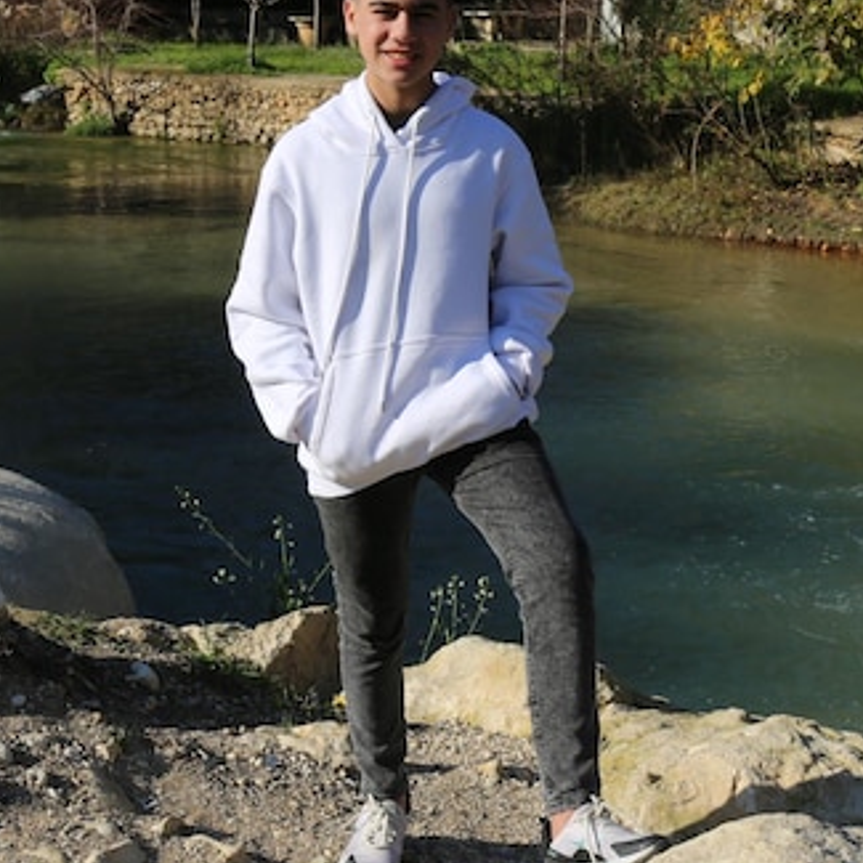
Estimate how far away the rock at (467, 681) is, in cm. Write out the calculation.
Endpoints: (404, 686), (527, 686)
Real span ≈ 33.2 cm
Span in the image = 527 - 404 = 123 px
Focal length ≈ 1650 px
Depth = focal length × real span / span in the image = 1650 × 33.2 / 123 = 445.4 cm
